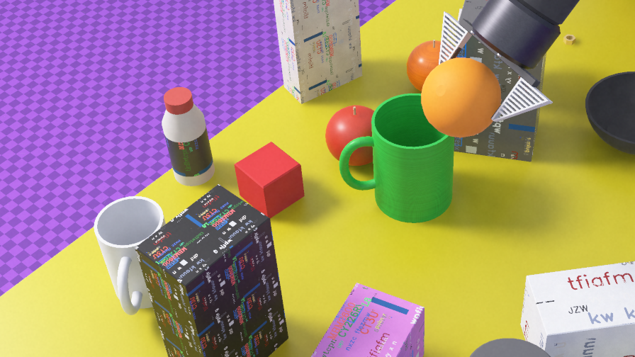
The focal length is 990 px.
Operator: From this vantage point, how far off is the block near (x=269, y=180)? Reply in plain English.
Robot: Close to 104.1 cm.
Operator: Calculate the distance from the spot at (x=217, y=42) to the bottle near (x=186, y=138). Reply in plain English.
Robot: Close to 147.8 cm.
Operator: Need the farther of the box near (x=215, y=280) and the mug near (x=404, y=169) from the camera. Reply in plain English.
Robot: The more distant is the mug.
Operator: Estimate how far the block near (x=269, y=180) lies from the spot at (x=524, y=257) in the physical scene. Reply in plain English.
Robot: 27.5 cm
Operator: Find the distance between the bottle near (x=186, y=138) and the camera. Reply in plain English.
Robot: The bottle near (x=186, y=138) sits about 106.5 cm away.
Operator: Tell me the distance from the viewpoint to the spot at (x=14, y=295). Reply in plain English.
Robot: 102.2 cm, roughly.
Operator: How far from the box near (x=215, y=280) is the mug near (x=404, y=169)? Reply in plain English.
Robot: Best guess: 26.5 cm.
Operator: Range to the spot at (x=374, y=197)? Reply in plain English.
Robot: I'd estimate 108.3 cm.
